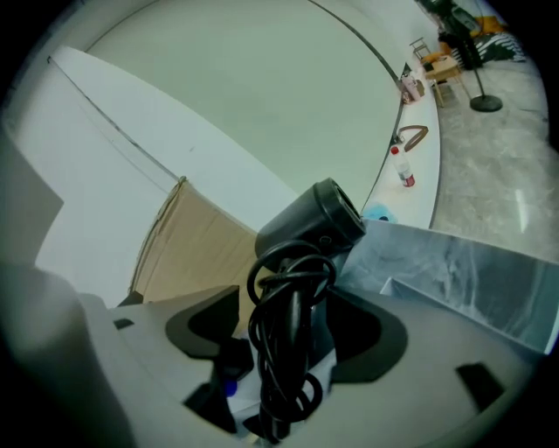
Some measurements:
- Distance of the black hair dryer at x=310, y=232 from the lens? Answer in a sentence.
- The black hair dryer at x=310, y=232 sits 11.7 cm from the camera.
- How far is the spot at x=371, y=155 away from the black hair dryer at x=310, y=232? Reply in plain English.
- Straight-line distance, the spot at x=371, y=155 to the black hair dryer at x=310, y=232: 61.0 cm.
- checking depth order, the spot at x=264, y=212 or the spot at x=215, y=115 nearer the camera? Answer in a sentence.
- Looking at the spot at x=264, y=212 and the spot at x=215, y=115, the camera sits closer to the spot at x=264, y=212.
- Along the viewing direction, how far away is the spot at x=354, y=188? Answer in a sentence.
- The camera is separated from the spot at x=354, y=188 by 47.0 cm.
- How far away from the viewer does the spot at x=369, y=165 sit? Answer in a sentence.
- The z-distance from the camera to the spot at x=369, y=165 is 48.6 cm.
